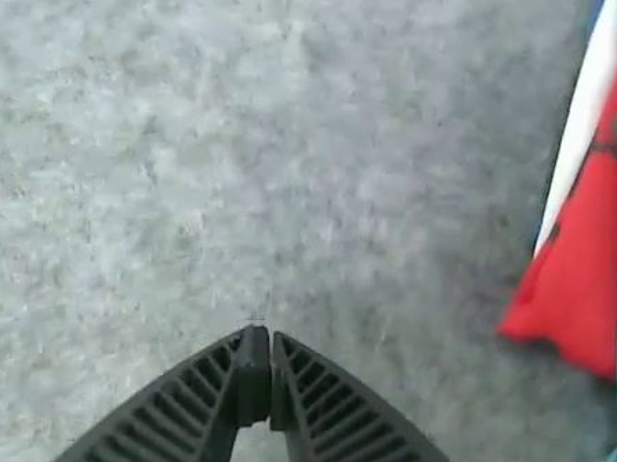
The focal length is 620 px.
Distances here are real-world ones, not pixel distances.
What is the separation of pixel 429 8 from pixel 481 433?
120 mm

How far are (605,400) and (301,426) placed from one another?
87 millimetres

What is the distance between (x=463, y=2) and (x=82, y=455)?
0.160 meters

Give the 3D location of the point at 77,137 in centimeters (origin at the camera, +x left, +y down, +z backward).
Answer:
(6.4, -2.6, -17.4)

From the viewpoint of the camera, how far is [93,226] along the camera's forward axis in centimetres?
16.6

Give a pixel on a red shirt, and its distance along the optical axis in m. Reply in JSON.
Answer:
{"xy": [579, 258], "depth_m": 0.137}

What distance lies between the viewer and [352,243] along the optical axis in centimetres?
16.4

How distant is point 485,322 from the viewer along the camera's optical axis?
0.513 ft

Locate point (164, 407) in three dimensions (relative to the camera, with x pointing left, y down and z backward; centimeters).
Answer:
(2.4, 3.0, -10.5)

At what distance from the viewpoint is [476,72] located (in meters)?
0.179

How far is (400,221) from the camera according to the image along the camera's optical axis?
0.542 feet

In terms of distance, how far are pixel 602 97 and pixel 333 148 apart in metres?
0.068

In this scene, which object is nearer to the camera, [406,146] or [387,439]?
[387,439]

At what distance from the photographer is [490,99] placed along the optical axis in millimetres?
176

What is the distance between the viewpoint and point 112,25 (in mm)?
185

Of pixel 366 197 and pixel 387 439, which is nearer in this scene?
pixel 387 439

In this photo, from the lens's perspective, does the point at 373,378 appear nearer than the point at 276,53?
Yes

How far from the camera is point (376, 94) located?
177 millimetres
